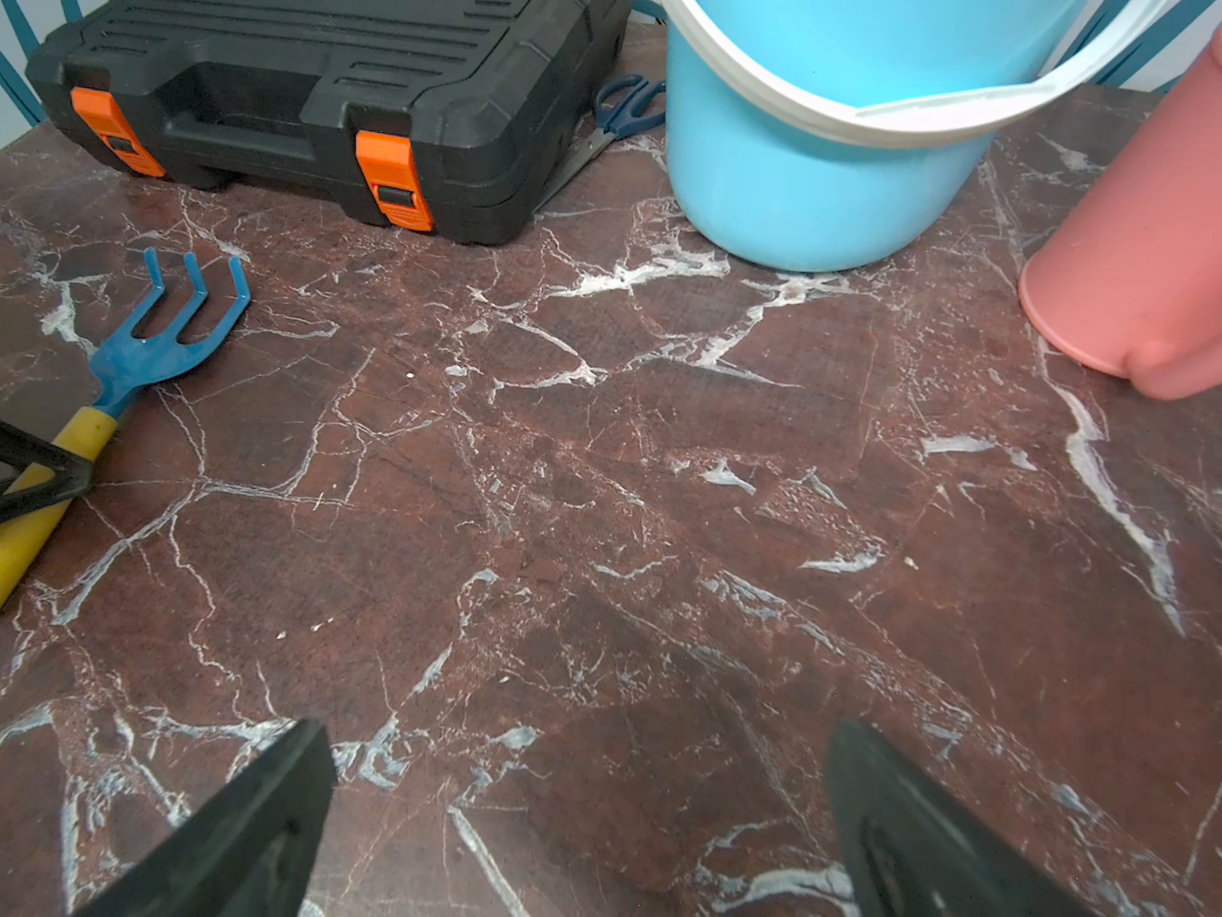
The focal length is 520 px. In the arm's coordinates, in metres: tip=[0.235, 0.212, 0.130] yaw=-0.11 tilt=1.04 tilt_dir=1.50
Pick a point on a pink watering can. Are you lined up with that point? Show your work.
Pink watering can: at (1171, 288)
Spot straight below the gripper: (598, 779)
Error right in the picture ≈ 0.257 m
Error up in the picture ≈ 0.172 m
Picture right, in the arm's axes = (cos(yaw), sin(yaw)) = (cos(-0.11), sin(-0.11)) = (0.994, -0.110)
Picture up, in the arm's axes = (-sin(yaw), cos(yaw)) = (0.110, 0.994)
Move = error right * picture right + error up * picture up = 0.257 * (0.994, -0.110) + 0.172 * (0.110, 0.994) = (0.274, 0.143) m
Goal = tip + move = (0.235, 0.212) + (0.274, 0.143) = (0.509, 0.355) m
Distance to move = sqrt(0.274^2 + 0.143^2) = 0.309 m
Lined up (within 0.02 m)? 0.309 >= 0.02, so no
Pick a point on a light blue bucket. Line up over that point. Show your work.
Light blue bucket: at (805, 202)
Spot straight below the gripper: (598, 779)
Error right in the picture ≈ 0.109 m
Error up in the picture ≈ 0.230 m
Picture right, in the arm's axes = (cos(yaw), sin(yaw)) = (cos(-0.11), sin(-0.11)) = (0.994, -0.110)
Picture up, in the arm's axes = (-sin(yaw), cos(yaw)) = (0.110, 0.994)
Move = error right * picture right + error up * picture up = 0.109 * (0.994, -0.110) + 0.230 * (0.110, 0.994) = (0.134, 0.217) m
Goal = tip + move = (0.235, 0.212) + (0.134, 0.217) = (0.369, 0.429) m
Distance to move = sqrt(0.134^2 + 0.217^2) = 0.255 m
Lined up to begin with (within 0.02 m)? 0.255 >= 0.02, so no
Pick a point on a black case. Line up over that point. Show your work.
Black case: at (250, 87)
Spot straight below the gripper: (598, 779)
Error right in the picture ≈ -0.227 m
Error up in the picture ≈ 0.368 m
Picture right, in the arm's axes = (cos(yaw), sin(yaw)) = (cos(-0.11), sin(-0.11)) = (0.994, -0.110)
Picture up, in the arm's axes = (-sin(yaw), cos(yaw)) = (0.110, 0.994)
Move = error right * picture right + error up * picture up = -0.227 * (0.994, -0.110) + 0.368 * (0.110, 0.994) = (-0.185, 0.391) m
Goal = tip + move = (0.235, 0.212) + (-0.185, 0.391) = (0.050, 0.603) m
Distance to move = sqrt((-0.185)^2 + 0.391^2) = 0.433 m
Lined up to begin with (within 0.02 m)? 0.433 >= 0.02, so no
